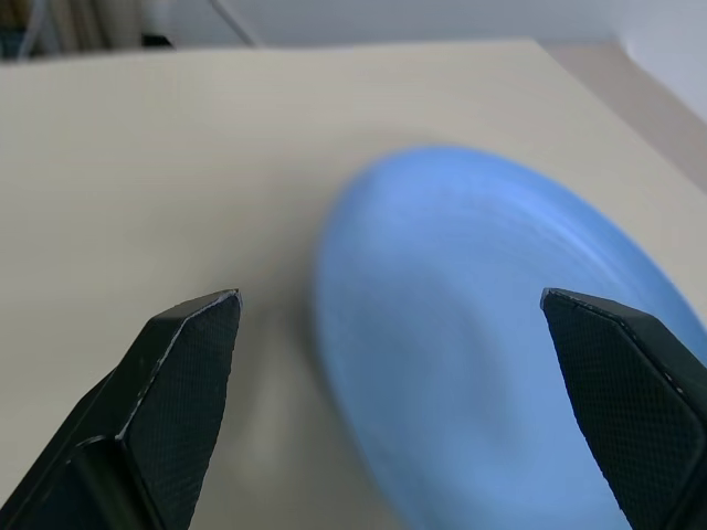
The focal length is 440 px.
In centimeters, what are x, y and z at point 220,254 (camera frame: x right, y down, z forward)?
(-4.1, -0.4, 13.4)

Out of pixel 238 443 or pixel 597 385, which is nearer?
pixel 597 385

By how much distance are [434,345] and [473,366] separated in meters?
0.016

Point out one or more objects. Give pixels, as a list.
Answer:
- plate (497,399)

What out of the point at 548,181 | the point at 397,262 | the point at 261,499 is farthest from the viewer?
the point at 548,181

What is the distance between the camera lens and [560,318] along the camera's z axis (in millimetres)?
95

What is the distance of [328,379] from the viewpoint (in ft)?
0.412

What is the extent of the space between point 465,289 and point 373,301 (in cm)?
4.6

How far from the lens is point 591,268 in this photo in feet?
0.713

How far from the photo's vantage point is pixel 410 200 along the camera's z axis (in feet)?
0.610

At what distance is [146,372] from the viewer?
0.065 m

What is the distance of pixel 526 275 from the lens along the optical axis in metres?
0.202

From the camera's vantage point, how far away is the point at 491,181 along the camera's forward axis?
0.212m

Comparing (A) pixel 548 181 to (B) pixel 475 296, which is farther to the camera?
(A) pixel 548 181

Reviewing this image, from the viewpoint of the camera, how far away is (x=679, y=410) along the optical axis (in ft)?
0.202

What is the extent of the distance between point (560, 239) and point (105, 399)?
213 mm

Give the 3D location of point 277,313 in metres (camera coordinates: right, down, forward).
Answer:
(-0.023, 0.013, 0.130)

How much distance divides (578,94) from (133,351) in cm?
40.9
